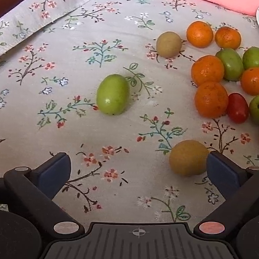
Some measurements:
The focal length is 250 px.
What's the actual width across the lone green fruit @ x=112, y=94?
About 2.8 centimeters.
Find the depth of the lone green fruit @ x=112, y=94.
About 20.1 centimeters.
What's the distance to the brown kiwi @ x=188, y=156 from the camera position?
About 17.1 centimeters.
